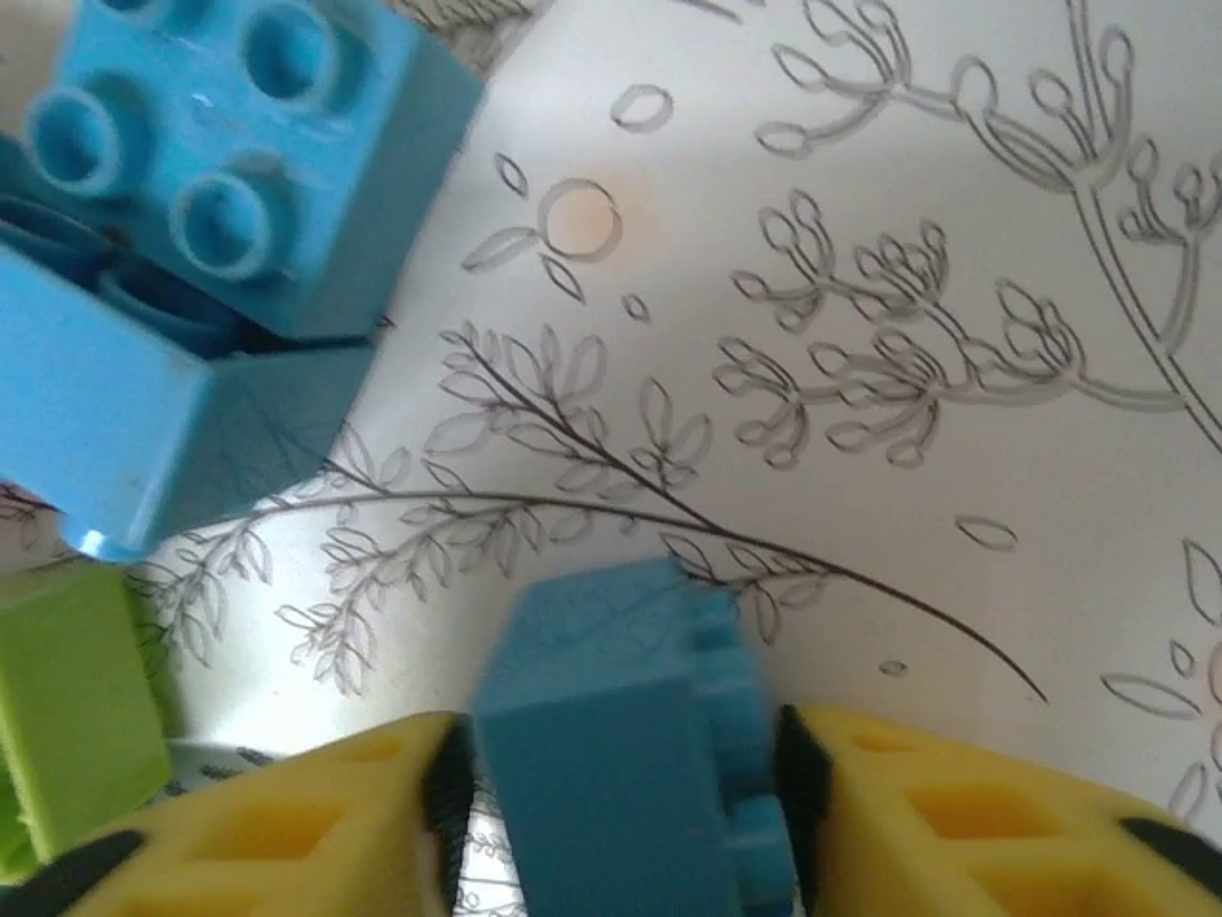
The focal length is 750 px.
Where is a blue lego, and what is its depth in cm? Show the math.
Pixel: (602, 747)
Endpoints: (484, 775), (770, 730)
Span in the image = √((770 - 484)² + (775 - 730)²) = 290 px
Real span ≈ 2.5 cm
Distance from the camera = focal length × real span / span in the image = 750 × 2.5 / 290 = 6.5 cm
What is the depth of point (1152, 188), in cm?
7.6
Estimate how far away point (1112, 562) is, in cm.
8.4
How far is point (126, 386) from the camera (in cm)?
6.3
